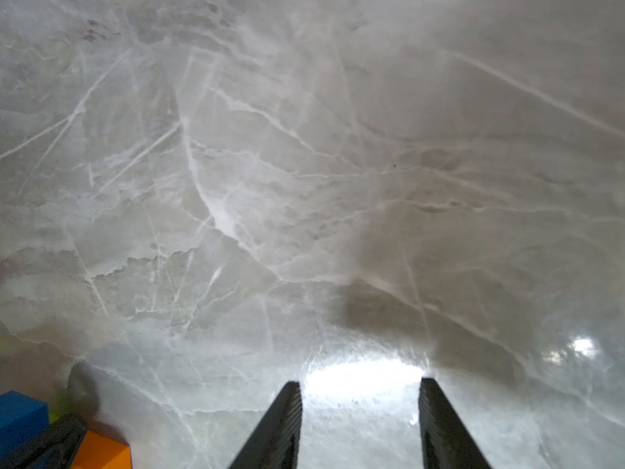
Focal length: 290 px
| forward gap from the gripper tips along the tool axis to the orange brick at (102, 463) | 2.6 centimetres. |
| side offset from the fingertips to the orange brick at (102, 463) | Left 14.2 centimetres. |
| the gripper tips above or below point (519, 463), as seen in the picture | Above. |
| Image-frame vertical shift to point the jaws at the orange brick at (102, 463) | Down. |
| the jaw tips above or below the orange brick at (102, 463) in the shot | Above. |
